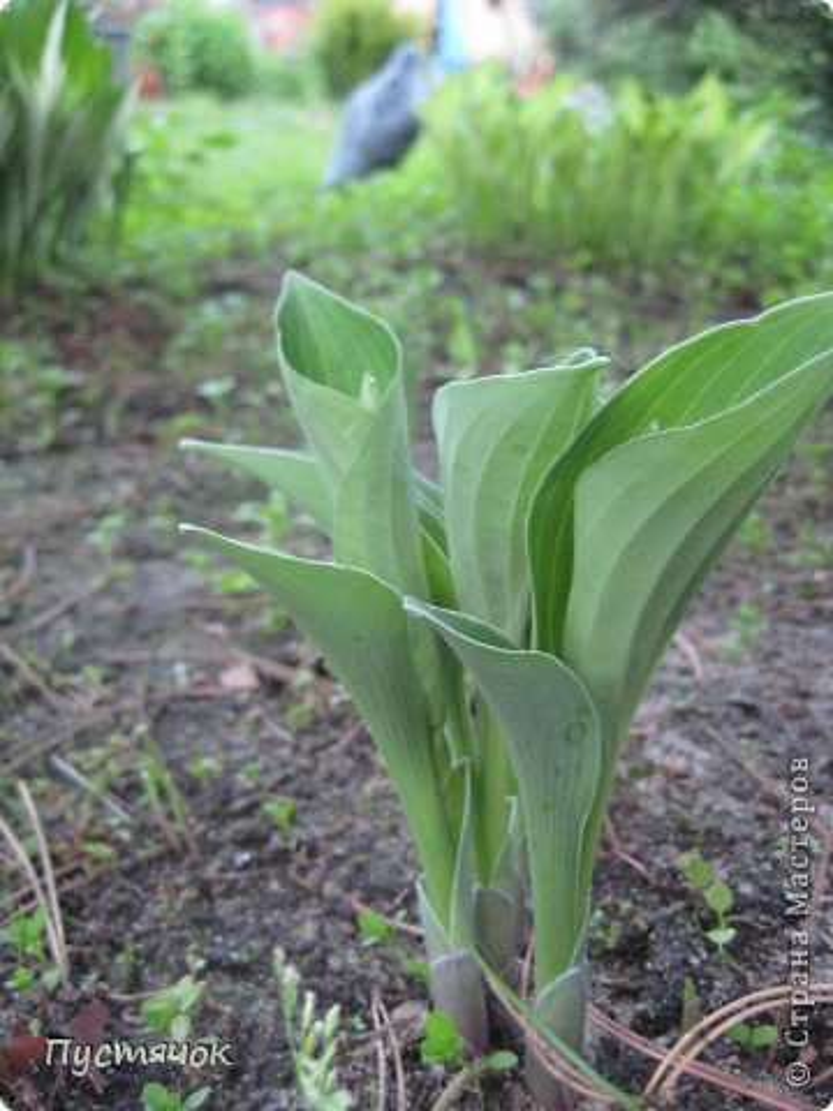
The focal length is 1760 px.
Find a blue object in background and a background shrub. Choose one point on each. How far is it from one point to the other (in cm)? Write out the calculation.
Blue object in background: at (380, 116), depth ~ 398.6 cm
Background shrub: at (595, 170), depth ~ 270.0 cm
Offset in the image plane ~ 53.7 cm
Depth offset = 398.6 - 270.0 = 128.6 cm
Straight-line distance = sqrt(offset in the image plane**2 + depth offset**2) = sqrt(53.7**2 + 128.6**2) = 139.4 cm
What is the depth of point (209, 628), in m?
1.772
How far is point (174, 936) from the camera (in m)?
1.397
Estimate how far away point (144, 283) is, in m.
2.600
